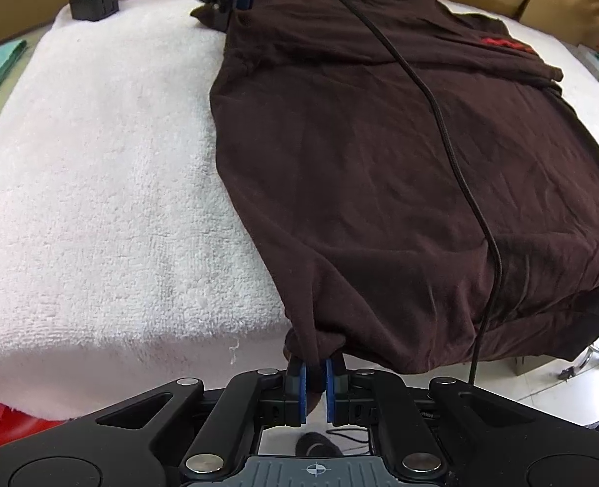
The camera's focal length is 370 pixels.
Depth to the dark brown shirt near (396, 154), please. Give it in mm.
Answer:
Maybe 235 mm.
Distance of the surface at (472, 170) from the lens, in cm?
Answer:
The surface at (472, 170) sits about 24.4 cm away.
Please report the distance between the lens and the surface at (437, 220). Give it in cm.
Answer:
About 20.5 cm.
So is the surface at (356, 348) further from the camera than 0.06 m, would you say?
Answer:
yep
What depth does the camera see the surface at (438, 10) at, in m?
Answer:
The camera is 0.402 m from the surface at (438, 10).
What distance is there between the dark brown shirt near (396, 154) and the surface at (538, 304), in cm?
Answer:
Just about 14.5 cm.
